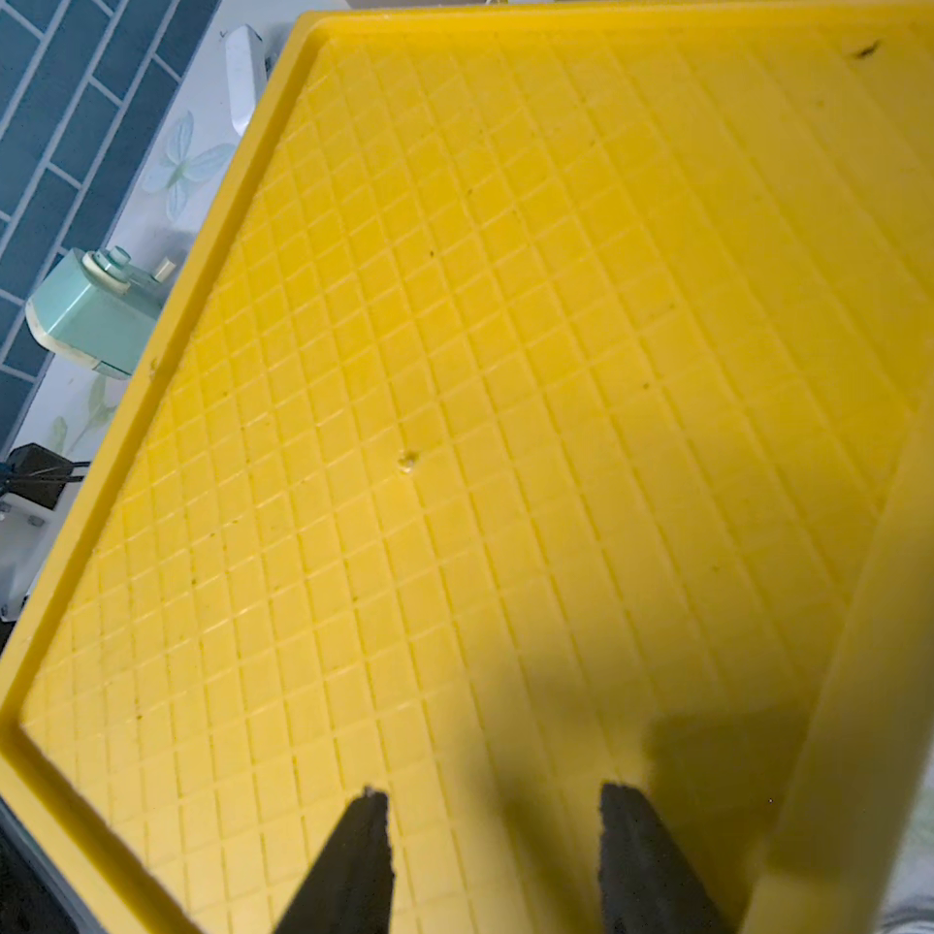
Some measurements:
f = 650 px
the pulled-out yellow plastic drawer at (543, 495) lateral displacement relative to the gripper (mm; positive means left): -11
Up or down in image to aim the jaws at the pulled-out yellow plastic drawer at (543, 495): up
